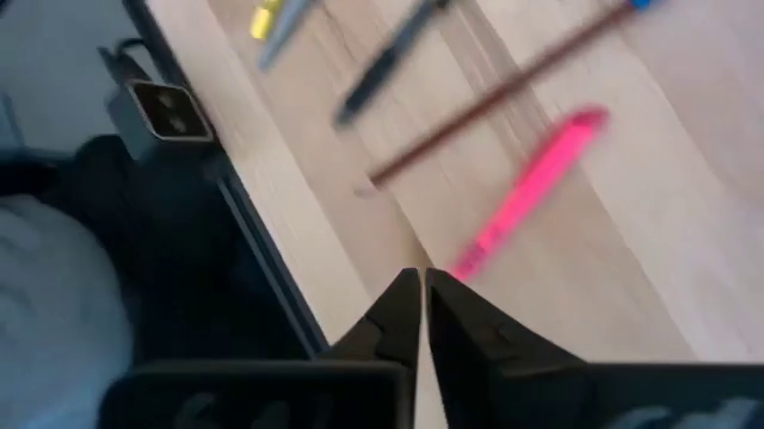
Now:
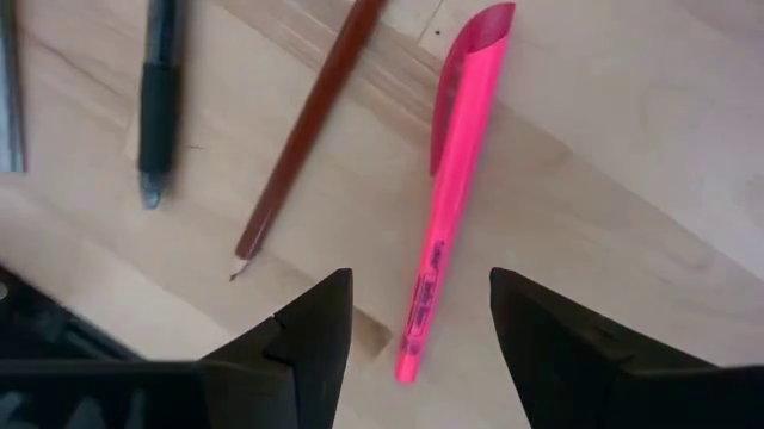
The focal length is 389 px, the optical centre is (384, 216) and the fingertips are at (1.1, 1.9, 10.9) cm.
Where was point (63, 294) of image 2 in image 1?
[235, 154]
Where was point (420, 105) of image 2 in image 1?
[527, 142]
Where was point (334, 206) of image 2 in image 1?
[444, 179]
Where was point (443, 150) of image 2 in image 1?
[527, 177]
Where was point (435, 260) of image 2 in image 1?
[494, 236]
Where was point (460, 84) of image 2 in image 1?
[556, 142]
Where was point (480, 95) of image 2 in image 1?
[566, 155]
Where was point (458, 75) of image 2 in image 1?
[560, 134]
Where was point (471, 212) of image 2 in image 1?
[528, 221]
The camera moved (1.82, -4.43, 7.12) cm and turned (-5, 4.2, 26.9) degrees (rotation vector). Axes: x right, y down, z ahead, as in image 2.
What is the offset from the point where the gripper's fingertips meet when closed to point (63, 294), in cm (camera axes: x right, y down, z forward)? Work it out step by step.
Same point in image 1: (235, 154)
Lens distortion: small
Corrected for the turn = (235, 154) rotated by (5, -4.2, -26.9) degrees = (180, 202)
Shift in x = 180 - 63 = 117 px
Pixels from centre = 180 - 384 = -204 px
Depth = (focal length * move right - pixels from centre * move ahead) / shift = (389 * 1.82 - (-204) * 7.12) / 117 = (707.98 - (-1452.48)) / 117 = 2160.46 / 117 = 18.5 cm
Right of the camera ~ -15.5 cm
Down from the camera ~ 3.8 cm
Offset = (right, down, depth) - fingertips = (-15.5, 3.8, 18.5) - (1.1, 1.9, 10.9) = (-16.6, 1.9, 7.6) cm
Between the fingers? no
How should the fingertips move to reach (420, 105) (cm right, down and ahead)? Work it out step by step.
Same point in image 1: (527, 142)
Lens distortion: small
Corrected for the turn = (527, 142) rotated by (5, -4.2, -26.9) degrees = (443, 58)
Shift in y = 58 - 105 = -47 px
Pixels from centre = 58 - 216 = -158 px
Depth = (focal length * move down - pixels from centre * move ahead) / shift = (389 * (-4.43) - (-158) * 7.12) / (-47) = (-1723.27 - (-1124.96)) / (-47) = -598.31 / (-47) = 12.7 cm
Right of the camera = (x - centre x) * depth / focal length = (420 - 384) * 12.7 / 389 = 1.2 cm
Down from the camera = (y - centre y) * depth / focal length = (105 - 216) * 12.7 / 389 = -3.6 cm
Offset = (right, down, depth) - fingertips = (1.2, -3.6, 12.7) - (1.1, 1.9, 10.9) = (0.1, -5.5, 1.8) cm
Between the fingers? no
